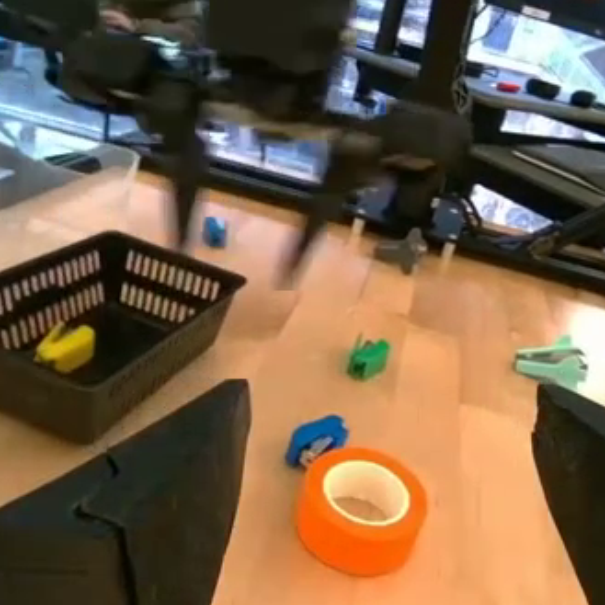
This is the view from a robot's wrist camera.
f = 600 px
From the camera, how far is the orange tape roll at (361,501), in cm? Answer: 31.8 cm
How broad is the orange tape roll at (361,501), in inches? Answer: 2.3 in
